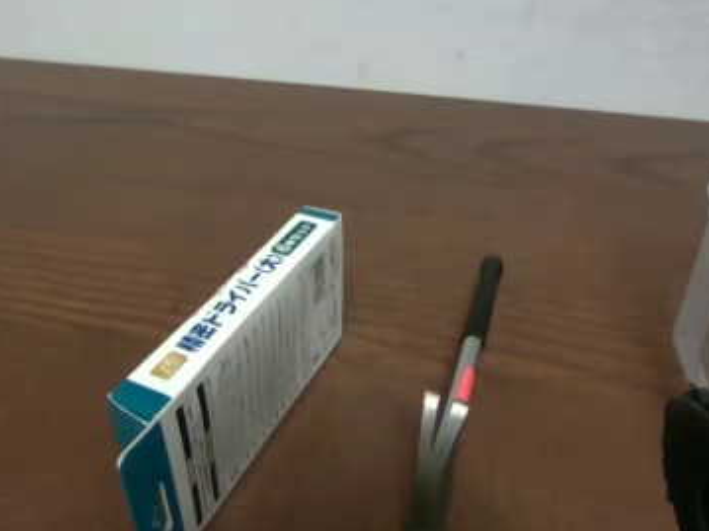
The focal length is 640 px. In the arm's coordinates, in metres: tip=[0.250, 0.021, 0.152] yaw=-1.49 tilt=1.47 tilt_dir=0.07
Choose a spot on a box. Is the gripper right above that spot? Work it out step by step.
Box: at (198, 405)
Spot straight below the gripper: below the picture
Offset right in the picture ≈ -0.044 m
Offset up in the picture ≈ 0.089 m
Picture right, in the arm's axes = (cos(yaw), sin(yaw)) = (cos(-1.49), sin(-1.49)) = (0.081, -0.997)
Picture up, in the arm's axes = (-sin(yaw), cos(yaw)) = (0.997, 0.081)
Move = offset right · picture right + offset up · picture up = -0.044 · (0.081, -0.997) + 0.089 · (0.997, 0.081) = (0.085, 0.051) m
Goal = tip + move = (0.250, 0.021) + (0.085, 0.051) = (0.335, 0.072) m
Length of the move = √(0.085² + 0.051²) = 0.099 m
Lined up (within 0.02 m)? 0.099 ≥ 0.02, so no
